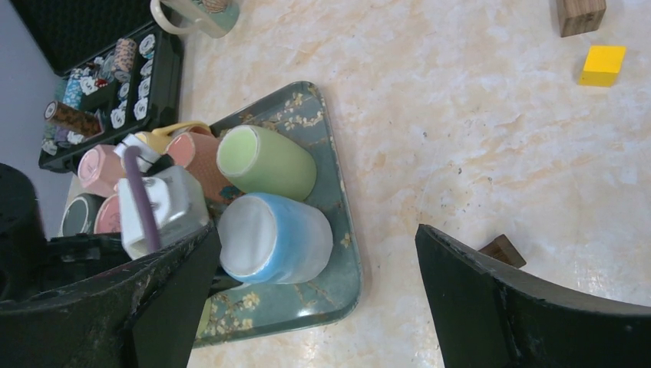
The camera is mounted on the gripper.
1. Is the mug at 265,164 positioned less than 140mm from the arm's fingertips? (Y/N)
N
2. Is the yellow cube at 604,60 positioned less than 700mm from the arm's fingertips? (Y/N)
Y
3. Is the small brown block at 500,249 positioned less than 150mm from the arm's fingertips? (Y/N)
N
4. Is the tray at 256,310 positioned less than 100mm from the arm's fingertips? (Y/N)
N
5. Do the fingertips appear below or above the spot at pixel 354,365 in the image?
above
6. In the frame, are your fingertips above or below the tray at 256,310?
above
